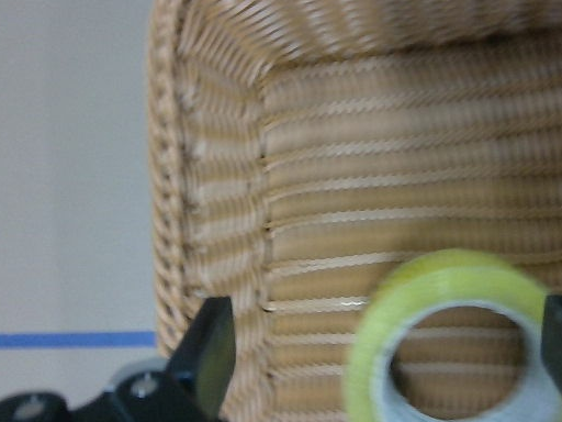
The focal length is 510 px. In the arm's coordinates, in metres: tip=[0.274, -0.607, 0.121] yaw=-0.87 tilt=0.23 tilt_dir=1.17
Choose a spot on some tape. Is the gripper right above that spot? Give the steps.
Tape: pixel (440, 280)
Spot straight below the gripper: (400, 250)
Gap right in the image ≈ 0.019 m
Gap up in the image ≈ -0.007 m
Image right, in the arm's axes = (cos(yaw), sin(yaw)) = (cos(-0.87), sin(-0.87)) = (0.645, -0.764)
Image up, in the arm's axes = (-sin(yaw), cos(yaw)) = (0.764, 0.645)
Move = gap right × image right + gap up × image up = 0.019 × (0.645, -0.764) + (-0.007) × (0.764, 0.645) = (0.007, -0.019) m
Target = tip + move = (0.274, -0.607) + (0.007, -0.019) = (0.281, -0.626) m
Length of the move = √(0.007² + (-0.019)²) = 0.02025 m
Lined up (within 0.02 m)? 0.02025 ≥ 0.02, so no
